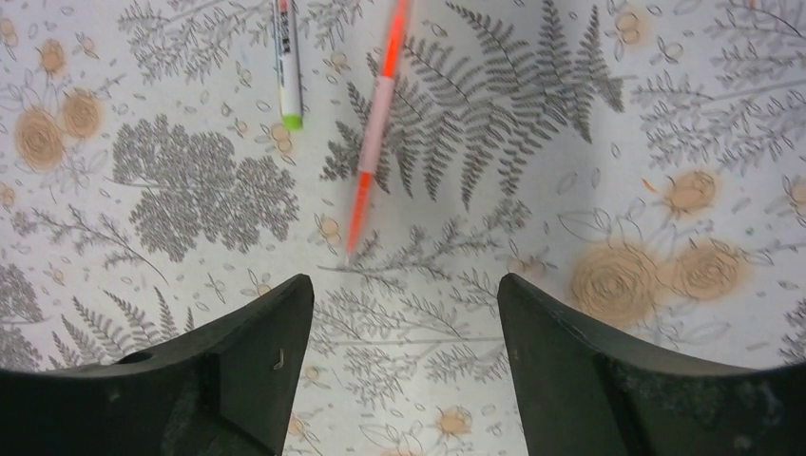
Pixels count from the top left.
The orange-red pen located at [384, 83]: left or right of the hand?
left
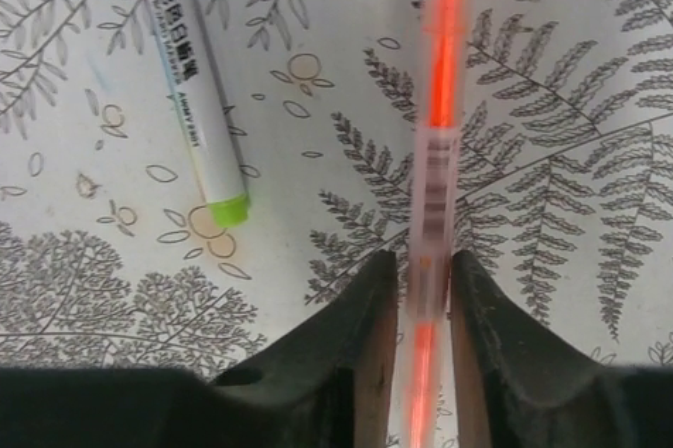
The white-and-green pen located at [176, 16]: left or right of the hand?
left
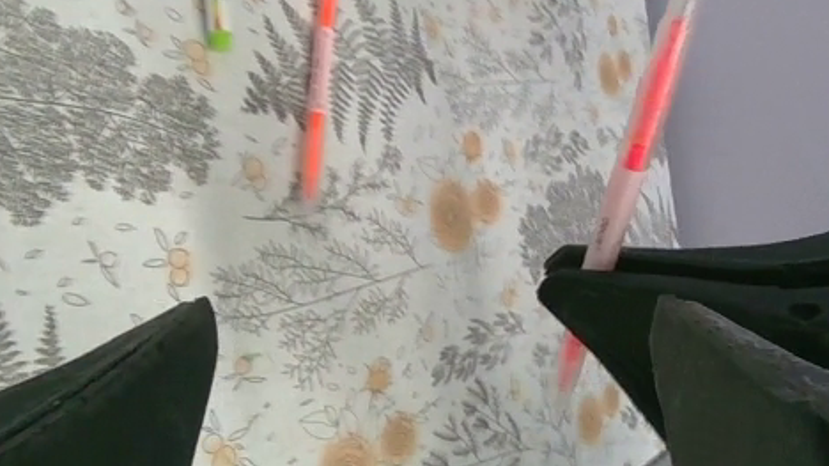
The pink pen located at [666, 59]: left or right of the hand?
right
